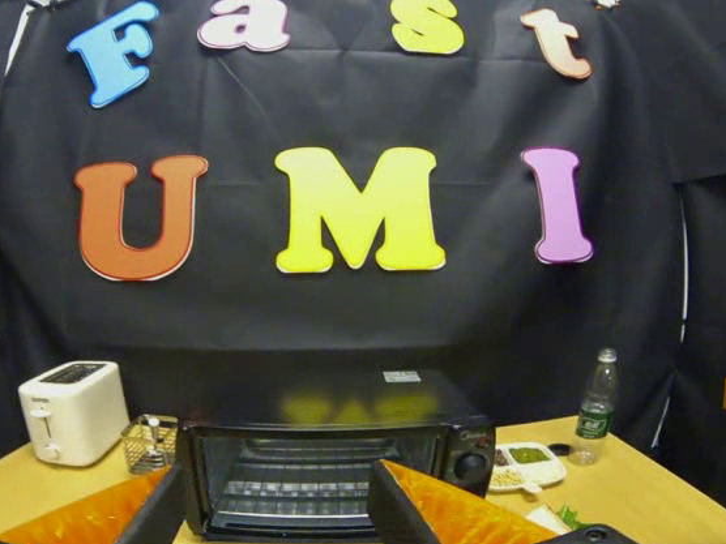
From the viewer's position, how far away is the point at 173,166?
78.9 centimetres

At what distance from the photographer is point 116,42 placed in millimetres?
777

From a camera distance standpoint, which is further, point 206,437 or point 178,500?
point 206,437

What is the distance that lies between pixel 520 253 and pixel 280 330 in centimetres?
53.6

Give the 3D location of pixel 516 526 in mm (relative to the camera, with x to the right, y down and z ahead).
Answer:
(46, 77, 89)

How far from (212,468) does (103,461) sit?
0.294 meters

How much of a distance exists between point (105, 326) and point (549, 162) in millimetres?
1062

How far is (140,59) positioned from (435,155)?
29.71 inches

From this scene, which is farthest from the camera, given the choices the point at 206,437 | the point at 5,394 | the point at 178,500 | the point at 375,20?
the point at 375,20

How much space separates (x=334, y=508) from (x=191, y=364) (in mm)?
465

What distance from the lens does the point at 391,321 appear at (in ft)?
2.662

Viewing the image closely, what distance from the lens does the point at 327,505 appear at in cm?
42.6

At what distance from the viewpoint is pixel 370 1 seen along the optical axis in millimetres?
870

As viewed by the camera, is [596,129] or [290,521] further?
[596,129]

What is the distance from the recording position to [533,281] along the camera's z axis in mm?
858

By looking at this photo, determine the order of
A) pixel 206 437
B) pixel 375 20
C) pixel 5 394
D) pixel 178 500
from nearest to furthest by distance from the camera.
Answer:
pixel 178 500, pixel 206 437, pixel 5 394, pixel 375 20

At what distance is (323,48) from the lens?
2.779 feet

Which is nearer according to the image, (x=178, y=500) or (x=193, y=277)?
(x=178, y=500)

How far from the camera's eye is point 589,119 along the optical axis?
87.9 cm

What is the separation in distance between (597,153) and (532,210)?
0.278 metres

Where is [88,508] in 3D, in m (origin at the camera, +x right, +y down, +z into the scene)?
(-0.077, 0.080, 0.084)

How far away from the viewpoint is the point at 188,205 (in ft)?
2.578

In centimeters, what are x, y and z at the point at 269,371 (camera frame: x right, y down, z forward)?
(-17.6, 21.8, 76.7)
